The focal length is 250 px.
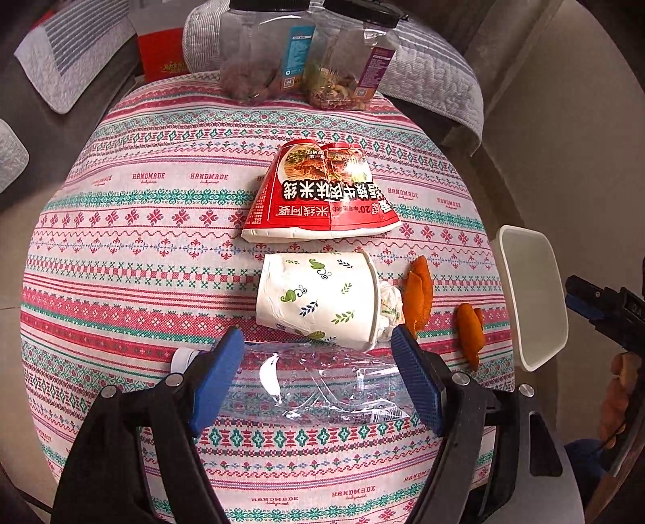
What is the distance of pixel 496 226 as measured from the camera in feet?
2.236

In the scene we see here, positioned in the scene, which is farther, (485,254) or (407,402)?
(485,254)

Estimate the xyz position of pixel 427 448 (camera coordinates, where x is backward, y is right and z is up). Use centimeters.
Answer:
(-18.2, 11.1, -18.3)

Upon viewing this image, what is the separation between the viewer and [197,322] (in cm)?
18.4

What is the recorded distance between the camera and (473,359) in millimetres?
208

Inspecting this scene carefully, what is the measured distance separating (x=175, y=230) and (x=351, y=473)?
273 millimetres

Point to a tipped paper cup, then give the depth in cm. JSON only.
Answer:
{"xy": [319, 300], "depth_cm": 15.7}

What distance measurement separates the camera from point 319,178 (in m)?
0.190

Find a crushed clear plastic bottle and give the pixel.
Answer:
(319, 387)

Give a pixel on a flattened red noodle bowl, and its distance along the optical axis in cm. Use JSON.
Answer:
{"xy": [319, 194], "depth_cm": 18.9}

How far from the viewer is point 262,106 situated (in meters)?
0.269

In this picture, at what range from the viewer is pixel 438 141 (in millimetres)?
485

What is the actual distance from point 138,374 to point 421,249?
0.301m

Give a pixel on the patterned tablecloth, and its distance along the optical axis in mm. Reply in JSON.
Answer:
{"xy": [121, 258], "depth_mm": 181}

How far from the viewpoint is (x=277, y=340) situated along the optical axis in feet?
0.637

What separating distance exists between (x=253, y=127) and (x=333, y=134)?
9.6 centimetres

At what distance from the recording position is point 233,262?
207 mm

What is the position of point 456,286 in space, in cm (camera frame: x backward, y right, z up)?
(-24.6, 15.5, -2.2)

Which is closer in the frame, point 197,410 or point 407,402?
point 197,410

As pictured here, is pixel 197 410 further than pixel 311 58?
No

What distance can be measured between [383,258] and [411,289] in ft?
0.140
